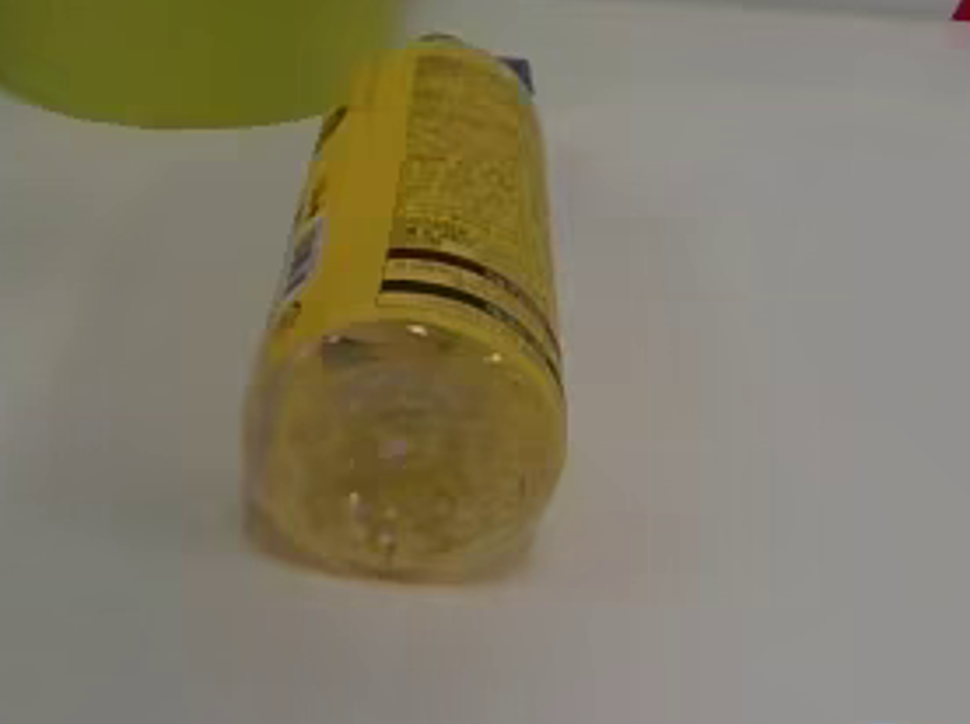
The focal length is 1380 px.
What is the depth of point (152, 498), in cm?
30.3
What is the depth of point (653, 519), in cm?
31.0
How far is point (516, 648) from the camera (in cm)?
27.3
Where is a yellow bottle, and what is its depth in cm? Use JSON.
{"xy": [411, 358], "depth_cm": 25.0}
